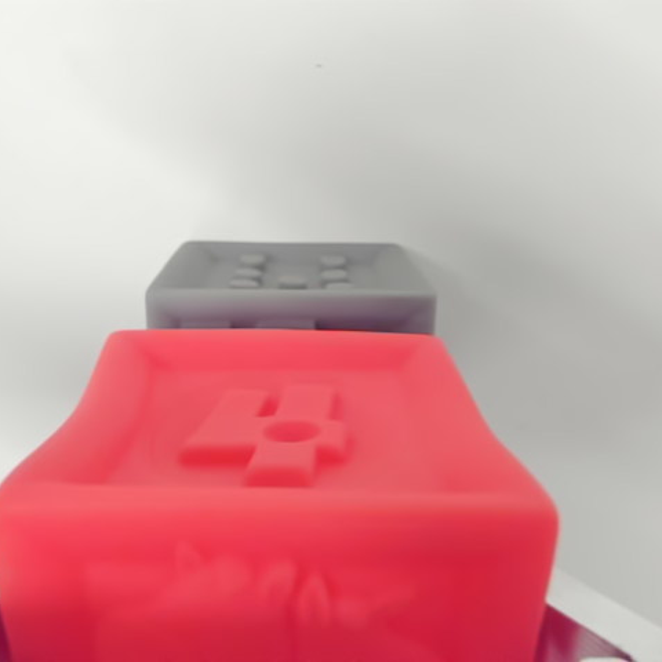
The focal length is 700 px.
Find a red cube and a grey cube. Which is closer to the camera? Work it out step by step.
Red cube: pixel (232, 562), depth ≈ 7.2 cm
Grey cube: pixel (214, 283), depth ≈ 13.9 cm
Compare the depths: 7.2 < 13.9
Answer: red cube
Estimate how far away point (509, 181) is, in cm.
17.5
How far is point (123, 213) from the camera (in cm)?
17.8
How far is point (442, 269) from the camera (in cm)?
18.2
